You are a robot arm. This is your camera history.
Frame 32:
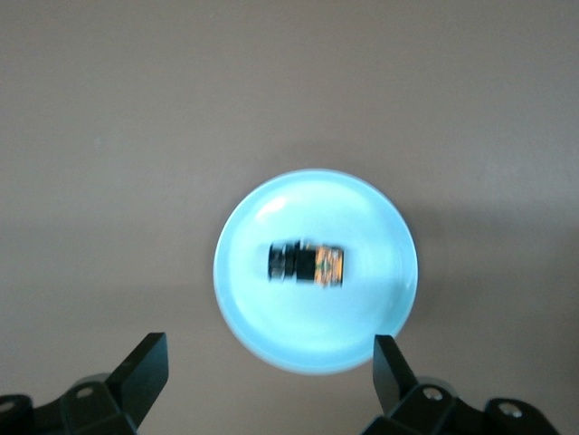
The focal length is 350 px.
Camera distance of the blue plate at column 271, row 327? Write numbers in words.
Thirteen inches.
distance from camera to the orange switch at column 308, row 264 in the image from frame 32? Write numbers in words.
Twelve inches.
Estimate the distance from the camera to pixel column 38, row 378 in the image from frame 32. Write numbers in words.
Fourteen inches.
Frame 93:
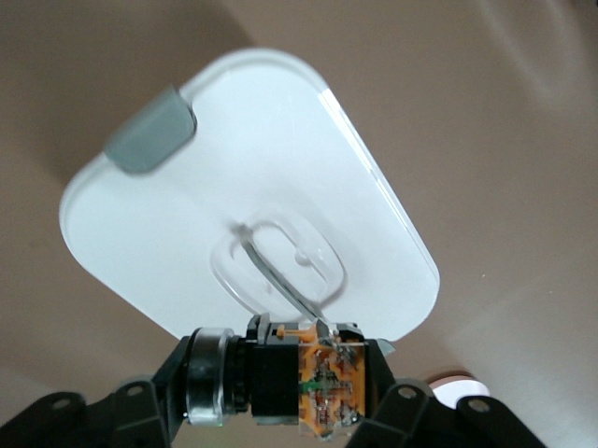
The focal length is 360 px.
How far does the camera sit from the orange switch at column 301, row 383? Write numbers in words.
Five inches.
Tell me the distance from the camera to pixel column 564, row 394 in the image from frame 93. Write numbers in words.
Thirty-two inches.
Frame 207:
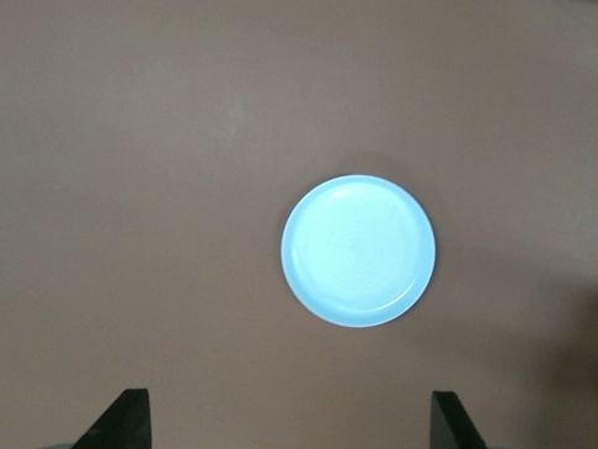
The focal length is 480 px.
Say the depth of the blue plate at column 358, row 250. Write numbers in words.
Twenty-three inches.
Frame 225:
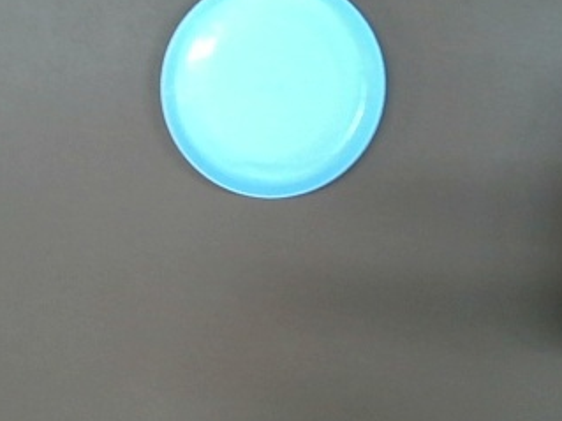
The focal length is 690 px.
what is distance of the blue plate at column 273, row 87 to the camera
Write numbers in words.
Twenty-three inches.
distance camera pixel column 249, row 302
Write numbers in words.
Twenty-five inches.
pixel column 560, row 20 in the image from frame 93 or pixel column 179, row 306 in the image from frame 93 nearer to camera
Pixel column 179, row 306 in the image from frame 93.
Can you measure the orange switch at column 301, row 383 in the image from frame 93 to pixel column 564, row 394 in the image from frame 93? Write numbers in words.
Thirty-eight inches.
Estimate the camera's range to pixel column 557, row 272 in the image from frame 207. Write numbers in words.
Twenty-two inches.
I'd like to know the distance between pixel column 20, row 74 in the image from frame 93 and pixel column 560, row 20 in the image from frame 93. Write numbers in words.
Twenty-three inches.
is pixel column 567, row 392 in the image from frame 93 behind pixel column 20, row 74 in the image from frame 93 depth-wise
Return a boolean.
True
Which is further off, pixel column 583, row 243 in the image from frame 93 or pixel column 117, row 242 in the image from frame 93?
Pixel column 583, row 243 in the image from frame 93.
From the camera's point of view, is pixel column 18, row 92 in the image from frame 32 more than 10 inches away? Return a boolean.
True
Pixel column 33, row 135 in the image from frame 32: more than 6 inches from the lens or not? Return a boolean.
True
